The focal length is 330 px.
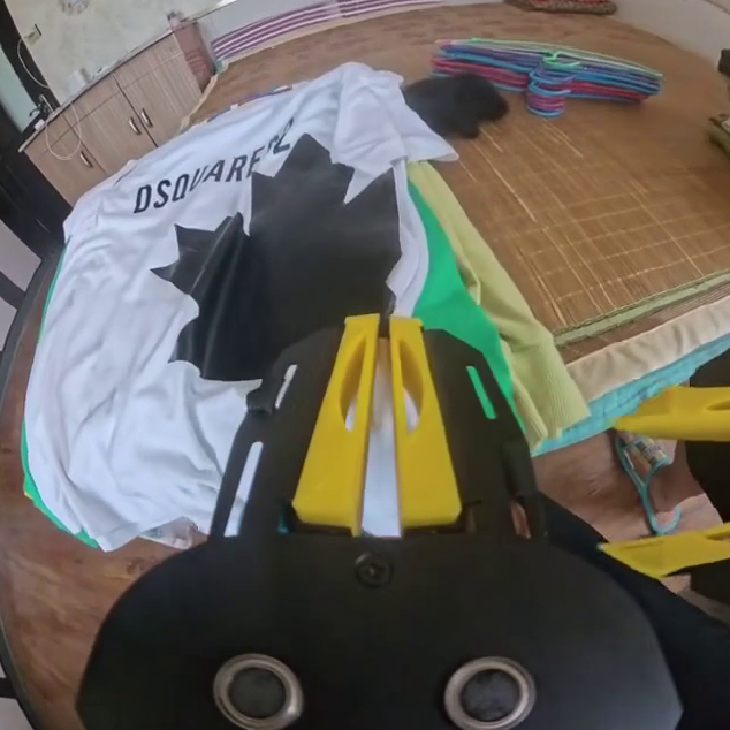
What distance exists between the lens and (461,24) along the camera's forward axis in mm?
924

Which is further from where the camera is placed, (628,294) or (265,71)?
(265,71)

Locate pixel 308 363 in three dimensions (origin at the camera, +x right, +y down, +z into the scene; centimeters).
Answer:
(-1.8, 0.0, 10.0)

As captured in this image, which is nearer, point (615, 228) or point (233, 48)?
point (615, 228)

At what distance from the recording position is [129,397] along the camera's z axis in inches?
10.32

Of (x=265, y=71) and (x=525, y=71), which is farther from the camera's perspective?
(x=265, y=71)

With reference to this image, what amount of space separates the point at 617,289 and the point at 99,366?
595 millimetres

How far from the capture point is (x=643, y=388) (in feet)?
0.780

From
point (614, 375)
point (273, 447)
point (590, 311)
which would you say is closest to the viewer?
point (273, 447)

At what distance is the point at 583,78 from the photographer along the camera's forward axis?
1.353 ft

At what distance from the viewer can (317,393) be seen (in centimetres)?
9.2

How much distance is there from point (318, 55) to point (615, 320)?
1569 millimetres

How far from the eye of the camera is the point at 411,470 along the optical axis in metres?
0.073

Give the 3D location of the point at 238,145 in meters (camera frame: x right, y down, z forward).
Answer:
(-0.237, -0.385, 0.476)

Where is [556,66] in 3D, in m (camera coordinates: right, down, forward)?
(0.342, -0.520, 0.350)

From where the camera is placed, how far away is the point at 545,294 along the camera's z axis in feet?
1.003

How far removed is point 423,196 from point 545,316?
0.191 meters

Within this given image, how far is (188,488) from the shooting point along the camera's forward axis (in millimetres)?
265

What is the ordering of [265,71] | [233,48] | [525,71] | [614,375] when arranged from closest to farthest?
1. [614,375]
2. [525,71]
3. [265,71]
4. [233,48]

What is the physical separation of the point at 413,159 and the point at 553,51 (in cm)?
48.2

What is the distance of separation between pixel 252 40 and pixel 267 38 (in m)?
0.101

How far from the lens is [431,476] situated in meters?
0.072

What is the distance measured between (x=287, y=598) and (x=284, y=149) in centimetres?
51.8
